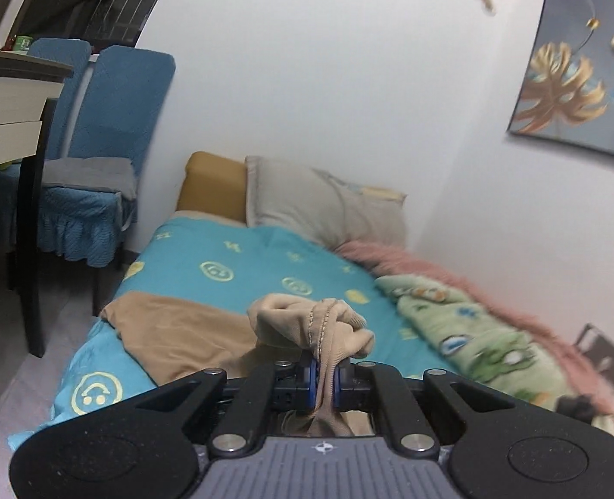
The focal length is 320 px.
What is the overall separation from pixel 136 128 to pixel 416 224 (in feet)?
4.39

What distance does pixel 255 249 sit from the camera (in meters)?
0.93

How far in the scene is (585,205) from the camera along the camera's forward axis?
746mm

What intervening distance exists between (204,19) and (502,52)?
1.43 meters

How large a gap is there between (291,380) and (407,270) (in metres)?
0.95

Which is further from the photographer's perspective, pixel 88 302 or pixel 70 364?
pixel 88 302

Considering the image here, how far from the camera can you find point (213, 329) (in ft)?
1.64

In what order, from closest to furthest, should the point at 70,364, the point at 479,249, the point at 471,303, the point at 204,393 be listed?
1. the point at 204,393
2. the point at 70,364
3. the point at 471,303
4. the point at 479,249

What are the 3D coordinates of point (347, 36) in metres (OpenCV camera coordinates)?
(0.161, -0.936, 1.177)

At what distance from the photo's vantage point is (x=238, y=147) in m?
1.29

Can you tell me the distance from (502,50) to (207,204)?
1606 millimetres

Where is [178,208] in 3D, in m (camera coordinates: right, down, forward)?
(-0.515, -0.169, 1.212)

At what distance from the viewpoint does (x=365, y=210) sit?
1247 millimetres

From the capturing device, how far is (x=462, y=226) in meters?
1.25

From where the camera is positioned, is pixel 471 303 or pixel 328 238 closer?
pixel 471 303

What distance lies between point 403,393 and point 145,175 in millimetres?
1475

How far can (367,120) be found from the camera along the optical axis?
1.30 meters

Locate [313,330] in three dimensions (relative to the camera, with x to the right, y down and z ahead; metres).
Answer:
(0.002, 0.031, 0.122)

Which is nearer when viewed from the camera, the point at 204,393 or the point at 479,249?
the point at 204,393

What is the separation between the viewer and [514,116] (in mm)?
1081

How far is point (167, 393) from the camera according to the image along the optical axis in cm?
8.0

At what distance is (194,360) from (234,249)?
1.562 ft

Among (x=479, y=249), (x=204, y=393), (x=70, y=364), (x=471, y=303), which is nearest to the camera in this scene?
(x=204, y=393)
